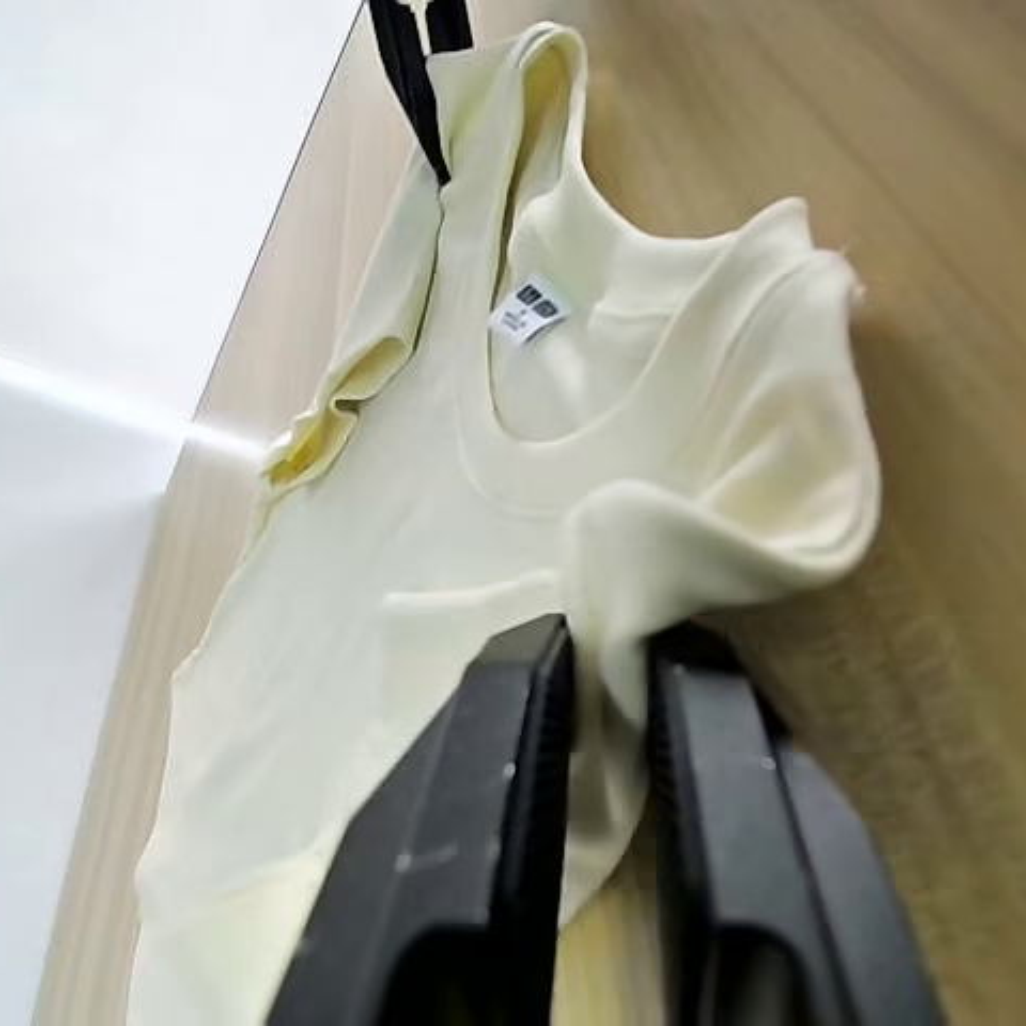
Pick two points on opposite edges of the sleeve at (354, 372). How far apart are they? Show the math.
Physical size ≈ 14.2 cm
Edge pixels: (301, 482), (439, 199)
Size in the image = √((439 − 301)² + (482 − 199)²) = 315 px
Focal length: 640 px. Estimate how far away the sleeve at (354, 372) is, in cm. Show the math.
Depth = focal length × physical size ÷ size in the image = 640 × 14.2 ÷ 315 = 28.9 cm
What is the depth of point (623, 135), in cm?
18.9
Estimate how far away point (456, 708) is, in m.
0.07
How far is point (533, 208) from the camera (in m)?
0.19
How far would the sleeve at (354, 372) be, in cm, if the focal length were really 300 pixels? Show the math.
Depth = focal length × physical size ÷ size in the image = 300 × 14.2 ÷ 315 = 13.5 cm
